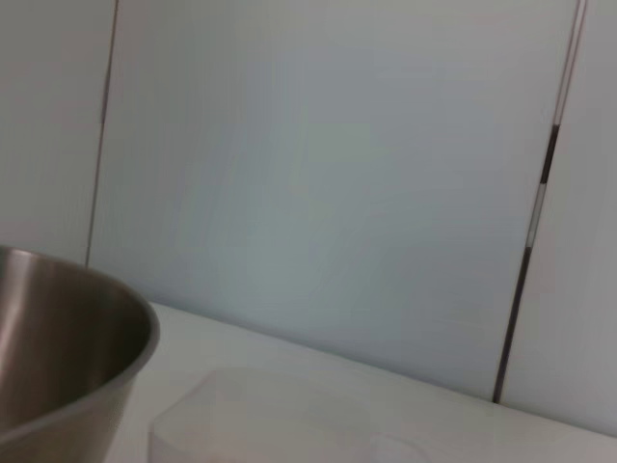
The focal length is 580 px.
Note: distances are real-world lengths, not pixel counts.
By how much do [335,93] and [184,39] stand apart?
0.530ft

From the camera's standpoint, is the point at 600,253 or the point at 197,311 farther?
the point at 197,311

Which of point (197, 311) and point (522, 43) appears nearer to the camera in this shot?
point (522, 43)

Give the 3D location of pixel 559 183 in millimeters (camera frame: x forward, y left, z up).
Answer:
(419, -174, 35)

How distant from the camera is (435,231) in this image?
0.458 metres

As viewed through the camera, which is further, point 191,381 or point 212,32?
point 212,32

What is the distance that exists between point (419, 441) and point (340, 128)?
247 millimetres

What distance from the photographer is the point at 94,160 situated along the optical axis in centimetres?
59.5

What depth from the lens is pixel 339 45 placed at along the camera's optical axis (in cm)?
47.4

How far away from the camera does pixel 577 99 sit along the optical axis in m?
0.410

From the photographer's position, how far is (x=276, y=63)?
499 mm

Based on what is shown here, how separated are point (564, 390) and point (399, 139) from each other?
22.5 cm

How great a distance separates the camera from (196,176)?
21.50 inches

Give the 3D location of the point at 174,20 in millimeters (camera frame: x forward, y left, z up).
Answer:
(542, 130, 195)

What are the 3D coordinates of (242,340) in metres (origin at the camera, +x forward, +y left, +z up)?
(0.495, 0.062, -0.091)

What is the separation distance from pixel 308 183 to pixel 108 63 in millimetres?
248

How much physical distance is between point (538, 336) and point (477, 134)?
0.514ft

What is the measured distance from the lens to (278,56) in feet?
1.635

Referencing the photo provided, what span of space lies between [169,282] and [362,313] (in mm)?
198

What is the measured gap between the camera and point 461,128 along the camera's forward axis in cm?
44.3

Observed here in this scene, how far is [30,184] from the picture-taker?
55.7 cm
